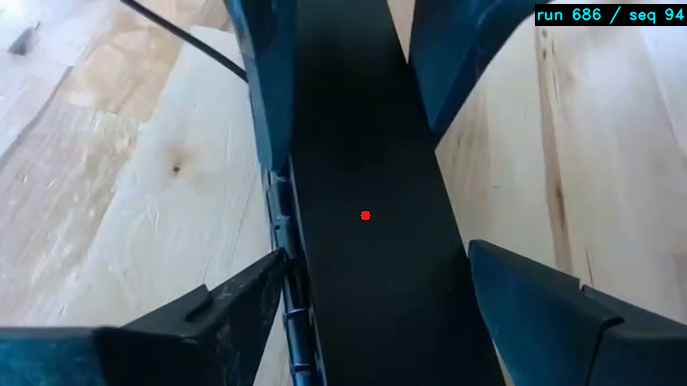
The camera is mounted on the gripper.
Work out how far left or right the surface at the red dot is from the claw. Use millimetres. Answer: 4 millimetres to the left to line up with the surface at the red dot.
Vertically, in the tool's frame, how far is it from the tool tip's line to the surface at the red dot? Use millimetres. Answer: Target offset 16 millimetres up.
